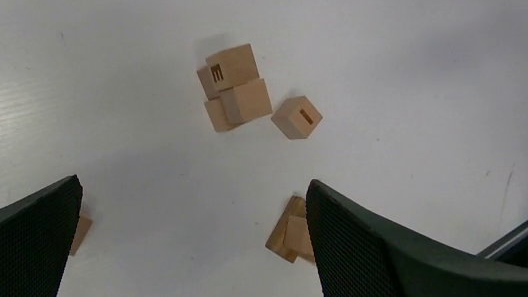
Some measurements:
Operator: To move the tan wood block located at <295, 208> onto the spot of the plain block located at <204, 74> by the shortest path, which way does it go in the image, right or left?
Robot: Left.
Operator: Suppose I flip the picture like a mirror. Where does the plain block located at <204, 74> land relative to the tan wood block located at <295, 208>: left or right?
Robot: Right.
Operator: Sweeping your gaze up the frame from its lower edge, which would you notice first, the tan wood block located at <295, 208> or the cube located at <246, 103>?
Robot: The tan wood block.
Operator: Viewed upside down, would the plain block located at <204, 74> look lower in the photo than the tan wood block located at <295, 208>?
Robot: Yes.
